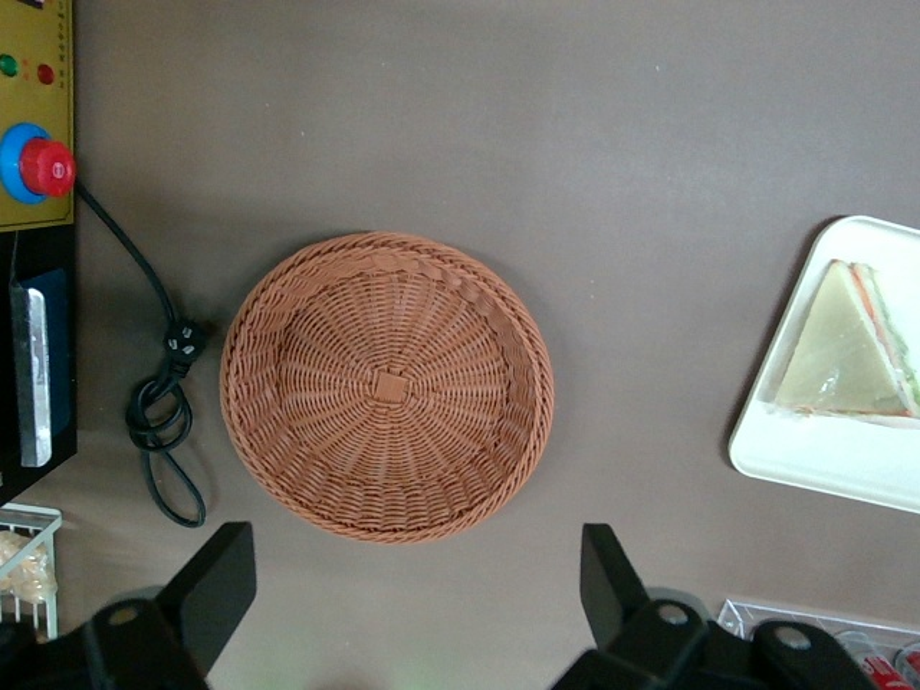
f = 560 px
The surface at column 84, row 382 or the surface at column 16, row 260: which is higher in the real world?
surface at column 16, row 260
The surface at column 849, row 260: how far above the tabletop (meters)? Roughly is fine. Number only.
0.00
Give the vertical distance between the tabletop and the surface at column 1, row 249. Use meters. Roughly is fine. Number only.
0.10
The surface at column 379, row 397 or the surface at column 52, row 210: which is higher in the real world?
surface at column 52, row 210
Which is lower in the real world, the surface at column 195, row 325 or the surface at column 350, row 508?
surface at column 195, row 325
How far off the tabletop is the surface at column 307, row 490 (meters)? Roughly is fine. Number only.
0.04
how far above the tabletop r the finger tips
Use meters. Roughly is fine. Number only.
0.37
